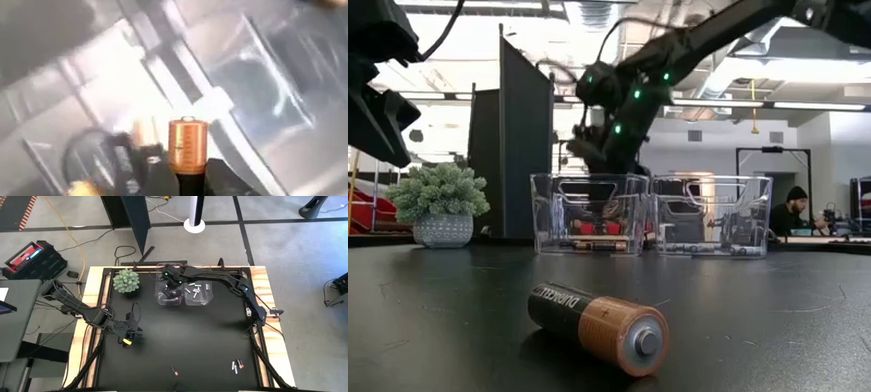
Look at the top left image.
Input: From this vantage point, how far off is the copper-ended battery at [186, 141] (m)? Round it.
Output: 0.10 meters
